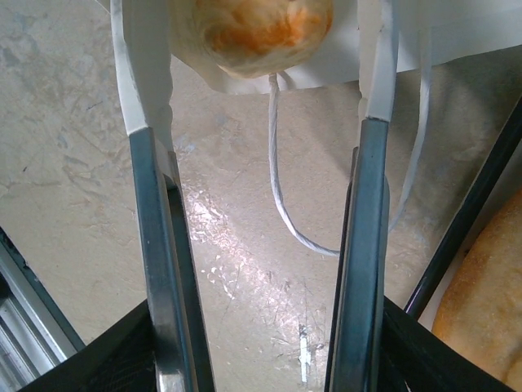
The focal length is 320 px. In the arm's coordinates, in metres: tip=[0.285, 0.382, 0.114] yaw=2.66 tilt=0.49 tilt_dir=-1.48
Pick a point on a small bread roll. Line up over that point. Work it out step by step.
Small bread roll: pixel (479, 314)
Going straight down, the gripper lands at: (314, 234)
Gap right in the picture ≈ 0.076 m
Gap up in the picture ≈ -0.023 m
Picture right, in the arm's axes = (cos(yaw), sin(yaw)) = (cos(2.66), sin(2.66)) = (-0.886, 0.463)
Picture up, in the arm's axes = (-sin(yaw), cos(yaw)) = (-0.463, -0.886)
Move = gap right × picture right + gap up × picture up = 0.076 × (-0.886, 0.463) + (-0.023) × (-0.463, -0.886) = (-0.057, 0.056) m
New position = tip + move = (0.285, 0.382) + (-0.057, 0.056) = (0.228, 0.438) m
Distance to move = √((-0.057)² + 0.056²) = 0.080 m
Lined up already (within 0.02 m)? 0.080 ≥ 0.02, so no
